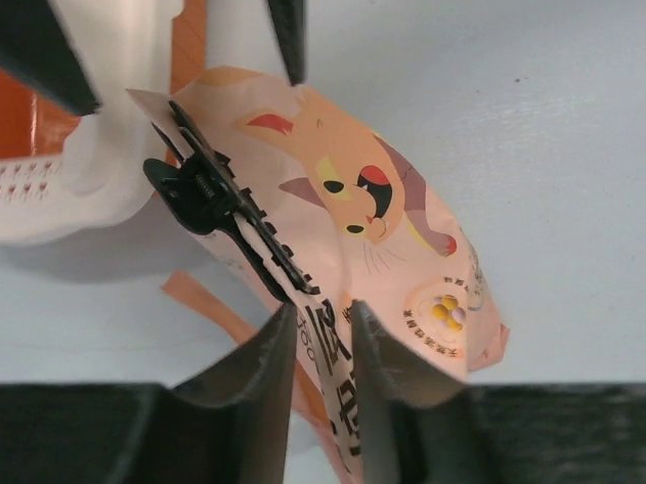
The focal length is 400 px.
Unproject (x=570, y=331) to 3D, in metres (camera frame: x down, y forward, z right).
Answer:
(0.061, 0.267, 0.170)

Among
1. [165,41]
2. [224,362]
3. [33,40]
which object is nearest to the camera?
[224,362]

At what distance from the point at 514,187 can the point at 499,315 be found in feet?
0.301

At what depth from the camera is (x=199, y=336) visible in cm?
36.4

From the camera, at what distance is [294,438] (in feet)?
0.289

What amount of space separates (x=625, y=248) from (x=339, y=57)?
0.821 ft

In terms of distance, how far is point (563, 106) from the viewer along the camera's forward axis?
271 mm

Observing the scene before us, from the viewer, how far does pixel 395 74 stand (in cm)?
30.9

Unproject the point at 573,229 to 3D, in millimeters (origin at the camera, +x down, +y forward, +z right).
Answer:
(-8, 268, 171)

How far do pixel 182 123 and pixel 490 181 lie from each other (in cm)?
21.8

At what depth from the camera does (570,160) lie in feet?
0.883

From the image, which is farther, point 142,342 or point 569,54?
point 142,342

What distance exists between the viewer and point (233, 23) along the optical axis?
35.7 centimetres

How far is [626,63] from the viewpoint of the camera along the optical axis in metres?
0.259

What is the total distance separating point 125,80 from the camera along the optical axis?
0.252 metres

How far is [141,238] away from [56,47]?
0.921 feet

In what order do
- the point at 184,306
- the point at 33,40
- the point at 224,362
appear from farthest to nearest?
the point at 184,306
the point at 33,40
the point at 224,362

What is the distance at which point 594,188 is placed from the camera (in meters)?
0.264

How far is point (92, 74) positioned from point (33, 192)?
0.104 metres

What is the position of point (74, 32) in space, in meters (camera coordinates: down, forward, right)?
(-0.116, 0.222, -0.137)

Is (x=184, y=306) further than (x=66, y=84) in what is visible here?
Yes

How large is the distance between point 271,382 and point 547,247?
260 millimetres

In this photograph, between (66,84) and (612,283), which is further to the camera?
(612,283)
